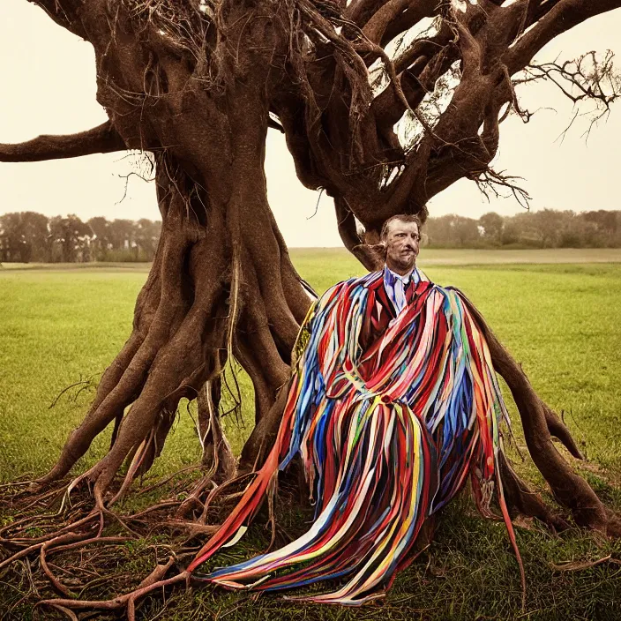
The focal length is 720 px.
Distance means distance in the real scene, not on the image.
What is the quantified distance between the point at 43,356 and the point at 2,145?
1.84 metres

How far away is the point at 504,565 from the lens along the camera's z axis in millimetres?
2104

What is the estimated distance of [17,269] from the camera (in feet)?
16.7

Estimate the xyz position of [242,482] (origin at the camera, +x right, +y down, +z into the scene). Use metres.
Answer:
(-0.24, 0.60, 2.50)

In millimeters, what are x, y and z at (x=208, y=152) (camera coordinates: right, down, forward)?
(-369, -573, 2592)

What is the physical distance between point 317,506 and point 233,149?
133cm

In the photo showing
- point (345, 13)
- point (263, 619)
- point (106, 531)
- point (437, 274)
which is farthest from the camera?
point (437, 274)

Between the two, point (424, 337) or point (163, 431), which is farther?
point (163, 431)

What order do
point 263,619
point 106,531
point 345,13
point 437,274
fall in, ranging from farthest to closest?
point 437,274
point 345,13
point 106,531
point 263,619

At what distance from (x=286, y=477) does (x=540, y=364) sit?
7.28 ft

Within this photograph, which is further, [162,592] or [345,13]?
[345,13]

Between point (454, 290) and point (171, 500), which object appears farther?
point (171, 500)

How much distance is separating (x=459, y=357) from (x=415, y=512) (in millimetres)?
447

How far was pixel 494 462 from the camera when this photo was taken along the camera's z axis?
6.56ft

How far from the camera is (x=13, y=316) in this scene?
4.96 meters

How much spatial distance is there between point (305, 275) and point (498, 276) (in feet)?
4.85

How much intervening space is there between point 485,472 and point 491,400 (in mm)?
202

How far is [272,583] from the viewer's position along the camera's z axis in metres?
1.92

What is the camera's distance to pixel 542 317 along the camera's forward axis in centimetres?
475

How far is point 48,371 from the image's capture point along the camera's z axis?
4363 mm

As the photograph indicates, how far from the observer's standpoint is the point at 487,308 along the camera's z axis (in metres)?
4.96

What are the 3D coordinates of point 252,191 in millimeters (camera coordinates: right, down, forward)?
(-217, -446, 2691)

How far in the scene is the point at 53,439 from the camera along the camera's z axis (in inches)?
140
